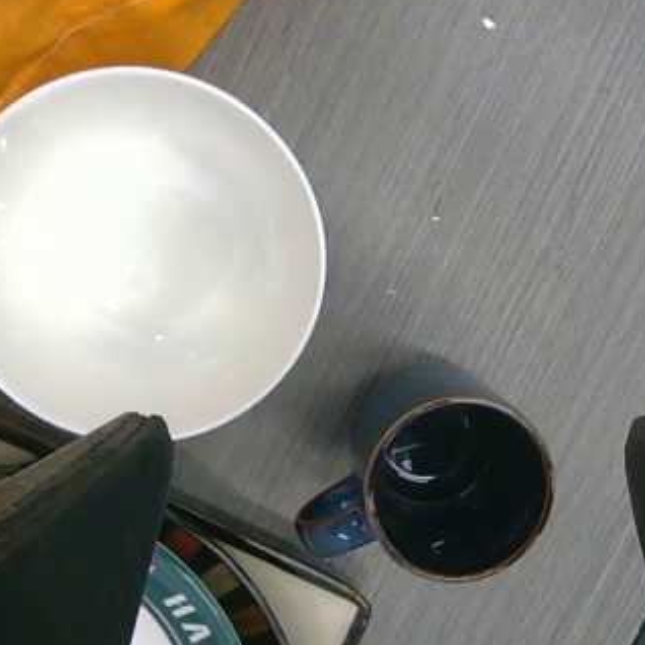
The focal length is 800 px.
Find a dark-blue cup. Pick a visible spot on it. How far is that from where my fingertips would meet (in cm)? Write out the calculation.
Where the fingertips would meet: at (395, 432), depth ≈ 14.9 cm
Dark-blue cup: at (449, 483), depth ≈ 31.4 cm
Forward = object depth - fingertip depth = 31.4 - 14.9 = 16.5 cm
Right of the fingertips ≈ 1.7 cm
Down from the fingertips ≈ 4.0 cm
Total distance = sqrt(forward^2 + right^2 + down^2) = sqrt(16.5^2 + 1.7^2 + 4.0^2) = 17.1 cm
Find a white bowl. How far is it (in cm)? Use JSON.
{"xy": [134, 244], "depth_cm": 29.5}
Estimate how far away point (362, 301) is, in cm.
32.6
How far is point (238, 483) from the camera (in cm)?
32.8
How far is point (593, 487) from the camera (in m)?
0.35
